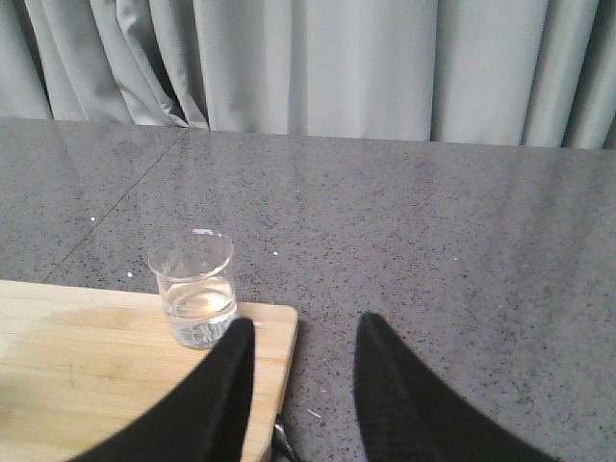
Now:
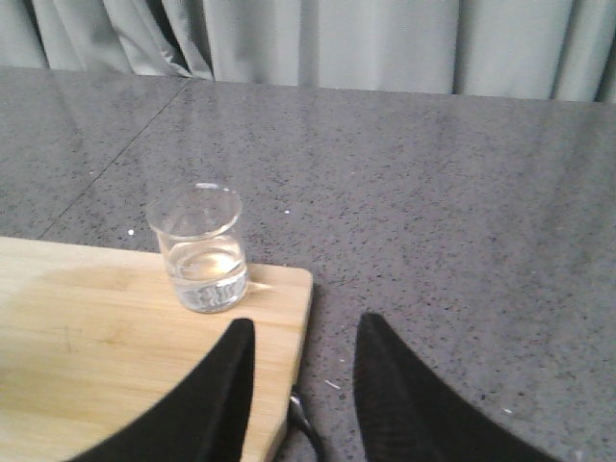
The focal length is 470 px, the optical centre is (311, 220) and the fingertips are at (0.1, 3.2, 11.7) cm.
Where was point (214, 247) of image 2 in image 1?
[207, 287]
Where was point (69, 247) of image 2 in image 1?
[72, 290]
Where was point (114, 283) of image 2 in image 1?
[114, 322]
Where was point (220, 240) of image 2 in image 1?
[213, 280]
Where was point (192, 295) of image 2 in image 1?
[187, 333]
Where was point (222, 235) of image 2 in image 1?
[215, 276]
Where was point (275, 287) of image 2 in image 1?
[263, 323]
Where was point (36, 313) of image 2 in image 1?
[41, 351]
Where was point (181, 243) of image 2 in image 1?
[177, 284]
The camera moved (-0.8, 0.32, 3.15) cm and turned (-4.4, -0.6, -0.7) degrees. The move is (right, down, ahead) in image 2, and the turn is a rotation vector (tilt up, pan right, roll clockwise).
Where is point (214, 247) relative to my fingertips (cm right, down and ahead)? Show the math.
In image 1: (207, 287)
Lens distortion: small
Corrected for the turn = (207, 287) rotated by (4.4, 0.6, 0.7) degrees = (212, 249)
Parallax in x = 212 - 214 = -2 px, too small to triangulate
Estimated depth ~ 24.2 cm
Right of the camera = (x - centre x) * depth / focal length = (214 - 311) * 24.2 / 470 = -5.0 cm
Down from the camera = (y - centre y) * depth / focal length = (247 - 220) * 24.2 / 470 = 1.4 cm
Offset = (right, down, depth) - fingertips = (-5.0, 1.4, 24.2) - (0.1, 3.2, 11.7) = (-5.1, -1.8, 12.5) cm
Between the fingers? no
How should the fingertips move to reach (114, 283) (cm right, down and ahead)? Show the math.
In image 1: (114, 322)
Lens distortion: small
Corrected for the turn = (114, 322) rotated by (4.4, 0.6, 0.7) degrees = (121, 282)
Parallax in x = 121 - 114 = 7 px, too small to triangulate
Estimated depth ~ 29.0 cm
Right of the camera = (x - centre x) * depth / focal length = (114 - 311) * 29.0 / 470 = -12.2 cm
Down from the camera = (y - centre y) * depth / focal length = (283 - 220) * 29.0 / 470 = 3.9 cm
Offset = (right, down, depth) - fingertips = (-12.2, 3.9, 29.0) - (0.1, 3.2, 11.7) = (-12.3, 0.7, 17.3) cm
Between the fingers? no
